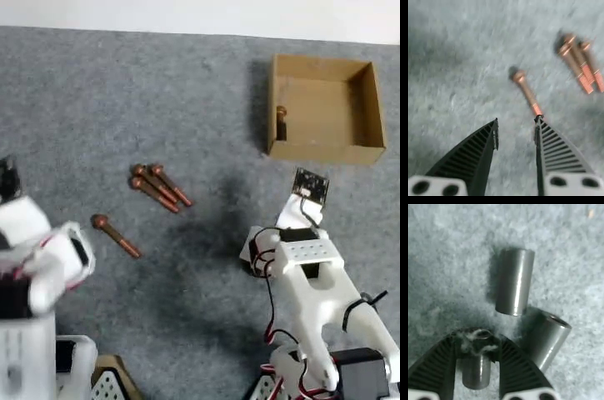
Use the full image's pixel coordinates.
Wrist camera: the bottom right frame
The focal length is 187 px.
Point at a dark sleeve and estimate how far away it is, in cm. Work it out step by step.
Position in the image: (475, 370)
Opposite edges: (475, 356), (475, 389)
Apparent size = 389 − 356 = 33 px
Physical size ≈ 1.9 cm
Depth = focal length × physical size ÷ apparent size = 187 × 1.9 ÷ 33 = 10.8 cm
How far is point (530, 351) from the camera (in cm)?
10.8
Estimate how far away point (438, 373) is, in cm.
8.8
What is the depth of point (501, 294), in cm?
10.4
